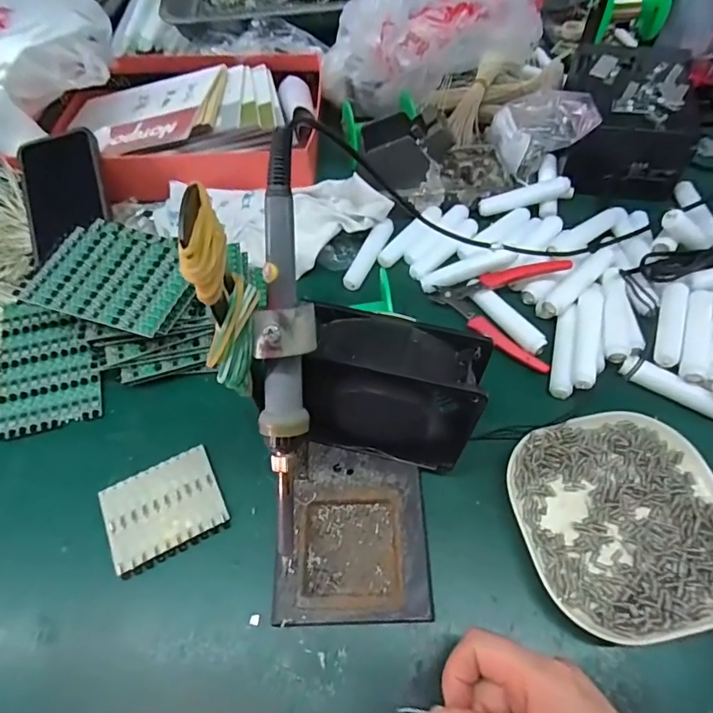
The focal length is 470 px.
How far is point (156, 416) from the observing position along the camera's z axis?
1.280ft

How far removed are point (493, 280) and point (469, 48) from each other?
0.336m

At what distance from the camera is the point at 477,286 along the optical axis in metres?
0.433

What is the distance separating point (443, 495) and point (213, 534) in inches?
6.58

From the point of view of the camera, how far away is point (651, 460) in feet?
1.142

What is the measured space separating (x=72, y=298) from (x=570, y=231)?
445 millimetres

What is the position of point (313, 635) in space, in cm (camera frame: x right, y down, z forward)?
(-2.7, 17.7, 30.2)

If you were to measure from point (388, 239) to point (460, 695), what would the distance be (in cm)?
37.5

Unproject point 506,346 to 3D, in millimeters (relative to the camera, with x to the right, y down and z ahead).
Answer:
(129, -9, 408)

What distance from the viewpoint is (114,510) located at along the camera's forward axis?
13.46 inches

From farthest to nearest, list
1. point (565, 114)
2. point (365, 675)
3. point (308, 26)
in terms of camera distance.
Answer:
point (308, 26)
point (565, 114)
point (365, 675)

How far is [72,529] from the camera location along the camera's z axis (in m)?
0.344

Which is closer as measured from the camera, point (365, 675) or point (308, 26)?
point (365, 675)

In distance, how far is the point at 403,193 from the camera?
48.8 cm

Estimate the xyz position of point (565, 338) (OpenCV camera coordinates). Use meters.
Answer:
(0.177, -0.016, 0.400)

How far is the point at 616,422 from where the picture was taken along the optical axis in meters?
0.361

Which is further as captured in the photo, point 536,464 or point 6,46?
point 6,46

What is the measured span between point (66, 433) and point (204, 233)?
0.985ft

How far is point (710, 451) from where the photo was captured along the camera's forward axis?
1.189ft

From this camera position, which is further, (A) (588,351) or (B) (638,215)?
(B) (638,215)

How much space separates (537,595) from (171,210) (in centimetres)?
48.7

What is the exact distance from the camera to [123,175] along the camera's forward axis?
0.485 meters

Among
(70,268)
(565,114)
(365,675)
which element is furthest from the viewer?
(565,114)
